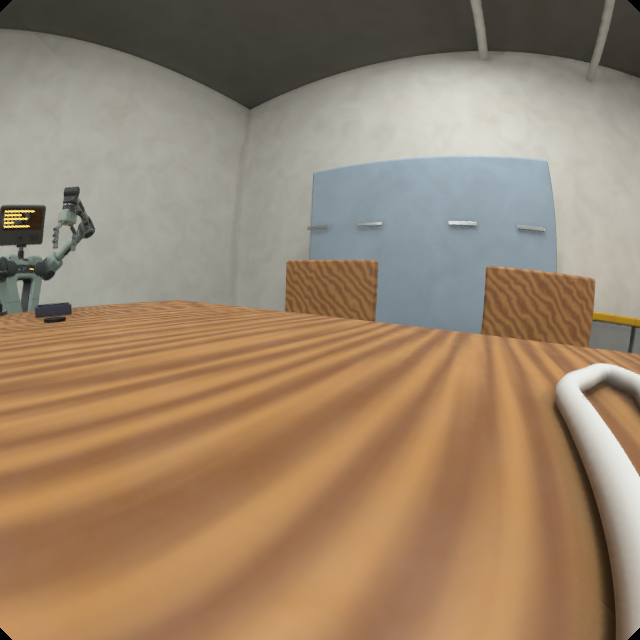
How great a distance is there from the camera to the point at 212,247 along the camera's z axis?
3.599 metres

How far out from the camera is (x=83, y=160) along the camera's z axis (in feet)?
5.721

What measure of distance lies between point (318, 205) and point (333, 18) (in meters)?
2.448

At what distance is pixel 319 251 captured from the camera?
2348 mm

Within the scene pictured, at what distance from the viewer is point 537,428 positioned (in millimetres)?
139

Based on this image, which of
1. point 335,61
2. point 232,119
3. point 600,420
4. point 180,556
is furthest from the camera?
point 232,119

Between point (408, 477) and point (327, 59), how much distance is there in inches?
166.82

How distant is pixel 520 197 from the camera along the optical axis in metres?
1.411

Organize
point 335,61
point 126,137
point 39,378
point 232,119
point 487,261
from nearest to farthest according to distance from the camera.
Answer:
point 39,378 → point 487,261 → point 126,137 → point 335,61 → point 232,119

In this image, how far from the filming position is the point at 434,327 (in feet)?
6.179

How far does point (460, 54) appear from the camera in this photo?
1793 millimetres

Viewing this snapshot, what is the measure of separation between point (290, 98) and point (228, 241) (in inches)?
99.43

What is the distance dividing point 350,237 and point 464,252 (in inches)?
37.11

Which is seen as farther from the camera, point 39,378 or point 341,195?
point 341,195

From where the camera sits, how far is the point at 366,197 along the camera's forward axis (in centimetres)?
205.7

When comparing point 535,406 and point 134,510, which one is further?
point 535,406

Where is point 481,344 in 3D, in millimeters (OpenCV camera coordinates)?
(299, 45, 433)

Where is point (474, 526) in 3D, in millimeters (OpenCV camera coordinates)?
(63, 84, 73)

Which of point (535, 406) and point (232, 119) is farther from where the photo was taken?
point (232, 119)

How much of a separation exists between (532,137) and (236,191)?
4113 mm

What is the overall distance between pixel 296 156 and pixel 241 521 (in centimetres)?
389.6

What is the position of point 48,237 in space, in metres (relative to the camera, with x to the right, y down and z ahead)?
(-2.793, -0.849, 1.636)

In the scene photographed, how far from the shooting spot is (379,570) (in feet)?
0.199
